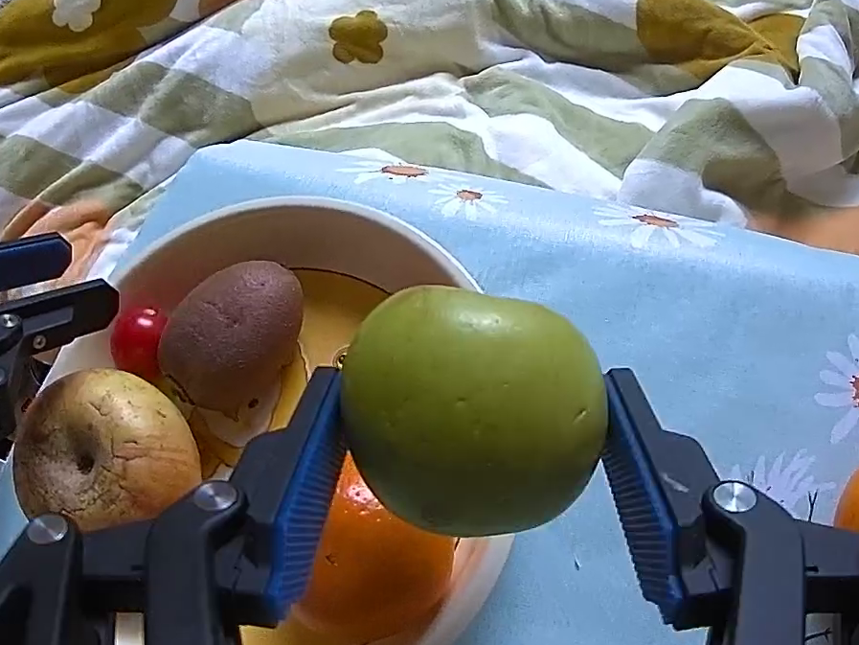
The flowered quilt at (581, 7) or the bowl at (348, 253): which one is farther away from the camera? The flowered quilt
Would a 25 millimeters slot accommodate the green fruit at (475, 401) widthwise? No
